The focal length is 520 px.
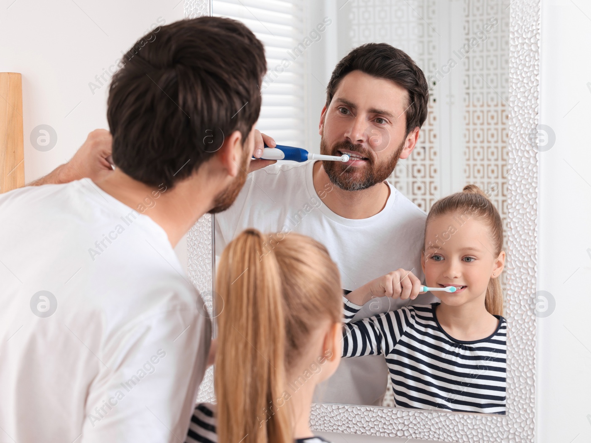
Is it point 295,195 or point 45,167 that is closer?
point 295,195

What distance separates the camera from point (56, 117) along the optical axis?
1015 millimetres

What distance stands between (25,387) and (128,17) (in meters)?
0.70

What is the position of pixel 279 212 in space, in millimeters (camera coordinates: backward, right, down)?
(-856, -26, -15)

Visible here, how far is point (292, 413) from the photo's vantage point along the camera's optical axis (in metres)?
0.55

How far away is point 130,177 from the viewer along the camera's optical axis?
1.83ft

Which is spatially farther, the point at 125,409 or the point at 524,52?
the point at 524,52

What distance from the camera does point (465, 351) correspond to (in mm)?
782

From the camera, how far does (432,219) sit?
78cm

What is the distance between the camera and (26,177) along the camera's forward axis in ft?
3.46

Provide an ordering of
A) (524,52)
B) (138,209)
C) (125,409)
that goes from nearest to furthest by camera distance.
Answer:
1. (125,409)
2. (138,209)
3. (524,52)

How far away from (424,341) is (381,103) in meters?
0.37

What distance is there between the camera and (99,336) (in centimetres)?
47

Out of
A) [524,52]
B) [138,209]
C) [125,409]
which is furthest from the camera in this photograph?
[524,52]

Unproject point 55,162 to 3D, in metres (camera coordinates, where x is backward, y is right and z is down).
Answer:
(-1.03, -0.48, -0.12)

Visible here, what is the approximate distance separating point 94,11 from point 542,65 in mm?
785

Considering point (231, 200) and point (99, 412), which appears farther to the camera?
point (231, 200)

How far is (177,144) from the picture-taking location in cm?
53

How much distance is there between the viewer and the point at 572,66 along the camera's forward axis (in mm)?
749

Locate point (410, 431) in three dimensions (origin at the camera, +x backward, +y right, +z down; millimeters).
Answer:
(-805, 179, 328)

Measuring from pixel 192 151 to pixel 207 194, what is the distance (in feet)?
0.21

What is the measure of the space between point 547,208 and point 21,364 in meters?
0.71

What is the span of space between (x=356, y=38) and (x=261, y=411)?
0.56 m
